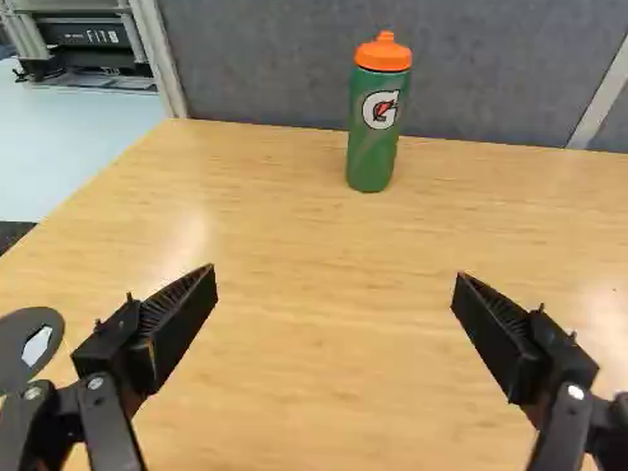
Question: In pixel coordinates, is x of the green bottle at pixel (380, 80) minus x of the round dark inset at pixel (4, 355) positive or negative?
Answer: Positive.

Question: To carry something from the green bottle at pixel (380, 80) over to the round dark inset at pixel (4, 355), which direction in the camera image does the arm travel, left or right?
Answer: Left.

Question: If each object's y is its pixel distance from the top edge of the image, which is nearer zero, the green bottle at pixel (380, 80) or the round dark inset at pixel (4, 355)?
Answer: The green bottle.

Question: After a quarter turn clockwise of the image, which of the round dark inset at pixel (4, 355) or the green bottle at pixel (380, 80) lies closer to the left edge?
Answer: The round dark inset.

